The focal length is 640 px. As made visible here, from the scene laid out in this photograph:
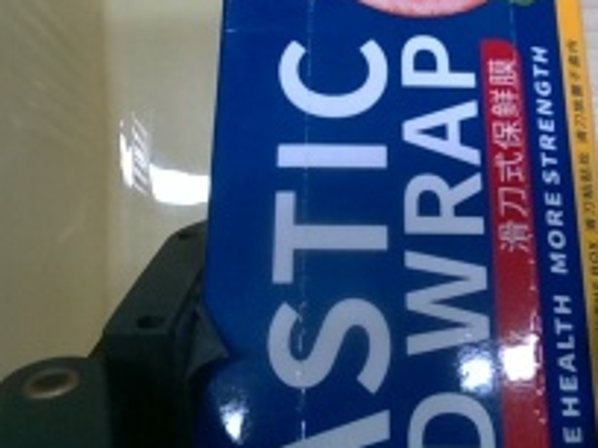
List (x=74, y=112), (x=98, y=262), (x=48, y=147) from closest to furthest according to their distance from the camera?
1. (x=48, y=147)
2. (x=74, y=112)
3. (x=98, y=262)

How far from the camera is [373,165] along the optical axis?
8.7cm

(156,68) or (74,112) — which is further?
(156,68)

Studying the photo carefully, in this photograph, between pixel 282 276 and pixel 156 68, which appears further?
pixel 156 68

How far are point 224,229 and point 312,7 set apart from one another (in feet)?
0.118

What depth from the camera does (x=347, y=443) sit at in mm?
77

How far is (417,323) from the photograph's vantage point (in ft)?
0.266

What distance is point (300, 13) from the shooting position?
3.70 inches

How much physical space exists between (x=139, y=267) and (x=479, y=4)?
265mm

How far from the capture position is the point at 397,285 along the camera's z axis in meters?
0.083

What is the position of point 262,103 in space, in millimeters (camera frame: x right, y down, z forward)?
(-5, -17, 90)

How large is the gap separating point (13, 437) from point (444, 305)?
0.051 meters

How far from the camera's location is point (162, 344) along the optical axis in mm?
73

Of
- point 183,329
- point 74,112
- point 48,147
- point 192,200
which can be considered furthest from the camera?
point 192,200

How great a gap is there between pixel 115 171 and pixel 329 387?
273 mm

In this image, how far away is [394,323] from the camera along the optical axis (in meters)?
0.081

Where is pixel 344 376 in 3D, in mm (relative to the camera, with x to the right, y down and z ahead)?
(6, 19, 80)

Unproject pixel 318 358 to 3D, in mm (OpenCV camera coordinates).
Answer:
(3, 17, 81)

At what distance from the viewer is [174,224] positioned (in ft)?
1.098

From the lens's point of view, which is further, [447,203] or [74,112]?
[74,112]

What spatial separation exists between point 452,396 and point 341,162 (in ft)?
0.112

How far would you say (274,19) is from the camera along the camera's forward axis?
3.69 inches
